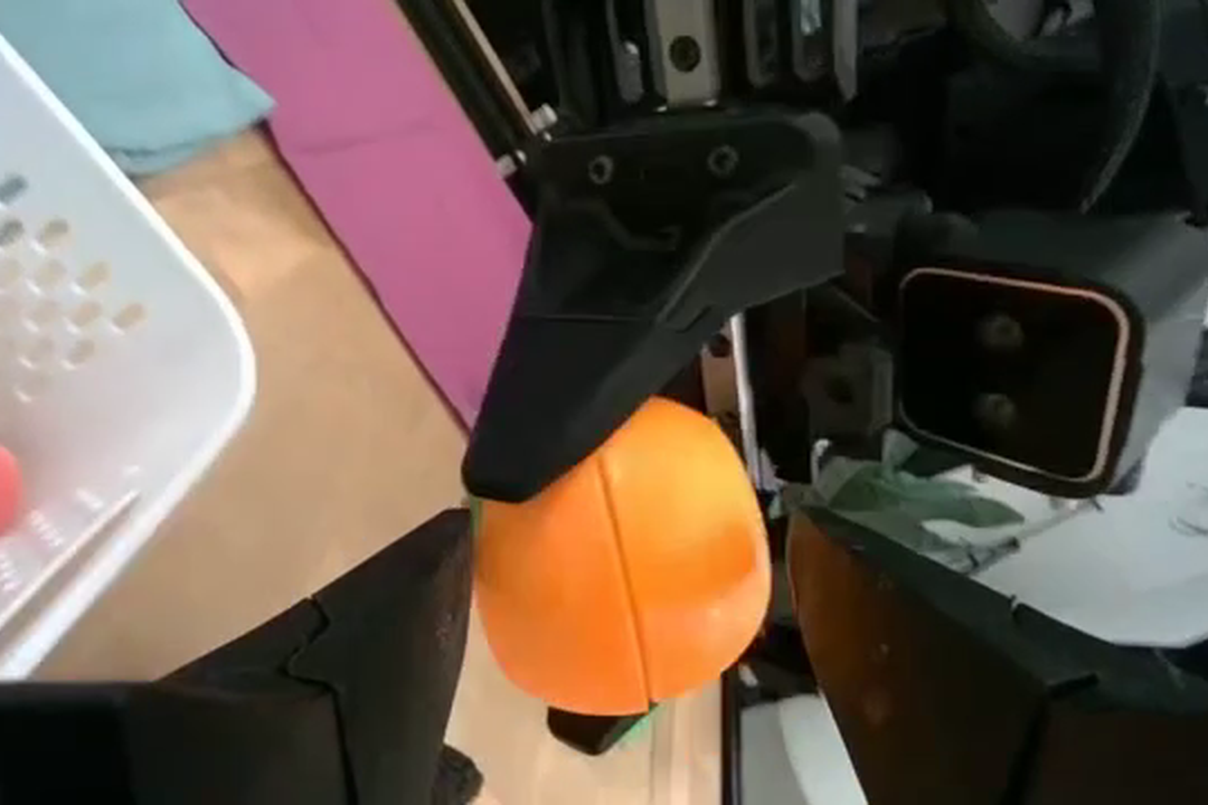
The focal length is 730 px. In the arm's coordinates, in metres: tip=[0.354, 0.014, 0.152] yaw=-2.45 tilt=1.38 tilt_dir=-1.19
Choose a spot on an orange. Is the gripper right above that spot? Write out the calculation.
Orange: pixel (623, 562)
Where the gripper would land: (615, 535)
Error right in the picture ≈ 0.002 m
Error up in the picture ≈ -0.003 m
Picture right, in the arm's axes = (cos(yaw), sin(yaw)) = (cos(-2.45), sin(-2.45)) = (-0.770, -0.638)
Picture up, in the arm's axes = (-sin(yaw), cos(yaw)) = (0.638, -0.770)
Move = error right * picture right + error up * picture up = 0.002 * (-0.770, -0.638) + (-0.003) * (0.638, -0.770) = (-0.003, 0.001) m
New position = tip + move = (0.354, 0.014) + (-0.003, 0.001) = (0.351, 0.015) m
Length of the move = sqrt((-0.003)^2 + 0.001^2) = 0.003 m
Lined up (within 0.02 m)? 0.003 < 0.02, so yes
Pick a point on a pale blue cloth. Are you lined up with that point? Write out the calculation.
Pale blue cloth: pixel (121, 54)
Where the gripper would land: (615, 535)
Error right in the picture ≈ -0.102 m
Error up in the picture ≈ 0.233 m
Picture right, in the arm's axes = (cos(yaw), sin(yaw)) = (cos(-2.45), sin(-2.45)) = (-0.770, -0.638)
Picture up, in the arm's axes = (-sin(yaw), cos(yaw)) = (0.638, -0.770)
Move = error right * picture right + error up * picture up = -0.102 * (-0.770, -0.638) + 0.233 * (0.638, -0.770) = (0.227, -0.114) m
New position = tip + move = (0.354, 0.014) + (0.227, -0.114) = (0.581, -0.100) m
Length of the move = sqrt(0.227^2 + (-0.114)^2) = 0.254 m
Lined up (within 0.02 m)? 0.254 >= 0.02, so no
